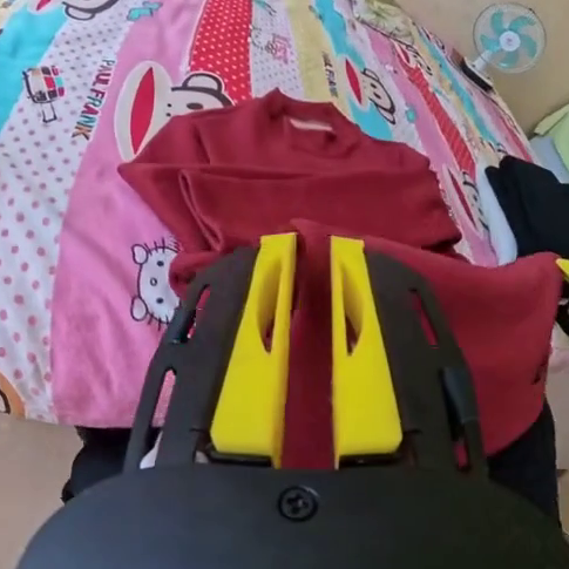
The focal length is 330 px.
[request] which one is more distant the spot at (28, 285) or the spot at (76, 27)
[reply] spot at (76, 27)
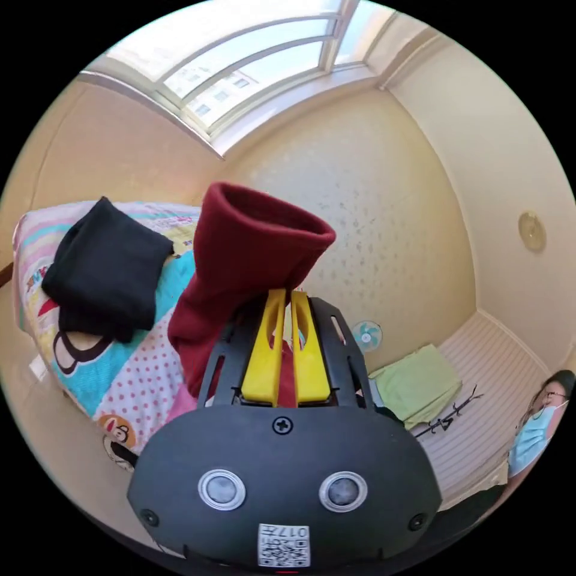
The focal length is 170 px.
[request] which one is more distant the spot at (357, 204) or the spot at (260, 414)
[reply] spot at (357, 204)
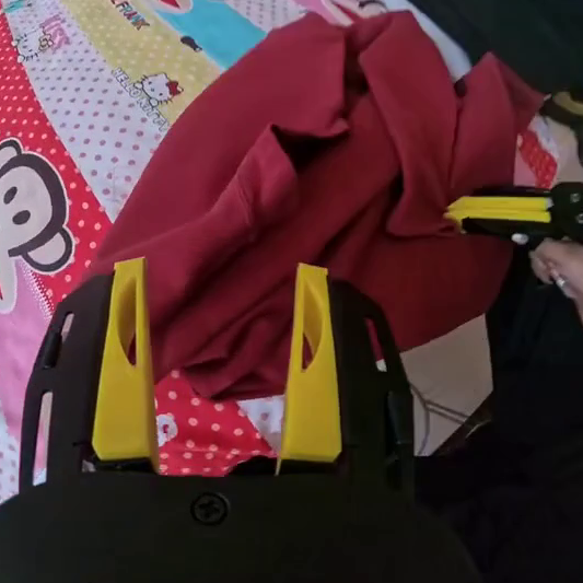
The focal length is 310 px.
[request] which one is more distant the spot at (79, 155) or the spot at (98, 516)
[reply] spot at (79, 155)
